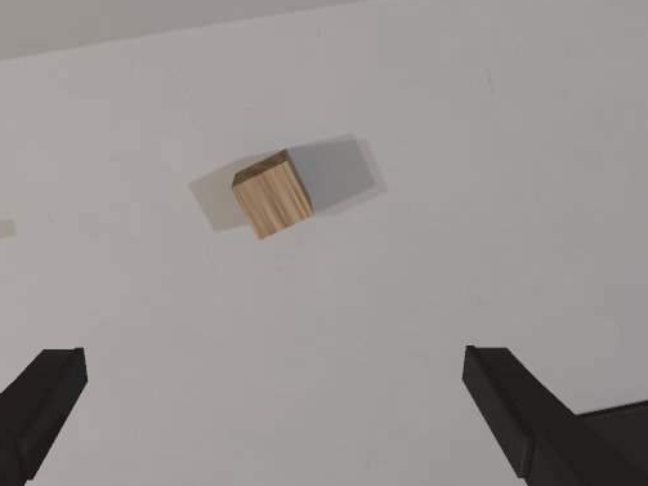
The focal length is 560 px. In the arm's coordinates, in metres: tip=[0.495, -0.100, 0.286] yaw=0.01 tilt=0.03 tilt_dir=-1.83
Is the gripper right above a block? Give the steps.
Block: at (272, 195)
Going straight down, the gripper lands at: (276, 151)
Gap right in the image: about -0.002 m
Gap up in the image: about -0.018 m
Image right, in the arm's axes = (cos(yaw), sin(yaw)) = (cos(0.01), sin(0.01)) = (1.000, 0.010)
Image up, in the arm's axes = (-sin(yaw), cos(yaw)) = (-0.010, 1.000)
Move = gap right * image right + gap up * image up = -0.002 * (1.000, 0.010) + (-0.018) * (-0.010, 1.000) = (-0.002, -0.018) m
Goal = tip + move = (0.495, -0.100) + (-0.002, -0.018) = (0.493, -0.118) m
Distance to move = sqrt((-0.002)^2 + (-0.018)^2) = 0.018 m
Lined up (within 0.02 m)? 0.018 < 0.02, so yes
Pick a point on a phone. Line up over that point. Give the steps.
Phone: at (647, 435)
Going straight down, the gripper lands at: (276, 151)
Gap right in the image: about 0.276 m
Gap up in the image: about -0.212 m
Image right, in the arm's axes = (cos(yaw), sin(yaw)) = (cos(0.01), sin(0.01)) = (1.000, 0.010)
Image up, in the arm's axes = (-sin(yaw), cos(yaw)) = (-0.010, 1.000)
Move = gap right * image right + gap up * image up = 0.276 * (1.000, 0.010) + (-0.212) * (-0.010, 1.000) = (0.278, -0.209) m
Goal = tip + move = (0.495, -0.100) + (0.278, -0.209) = (0.773, -0.309) m
Distance to move = sqrt(0.278^2 + (-0.209)^2) = 0.348 m
Lined up before the move (within 0.02 m)? 0.348 >= 0.02, so no
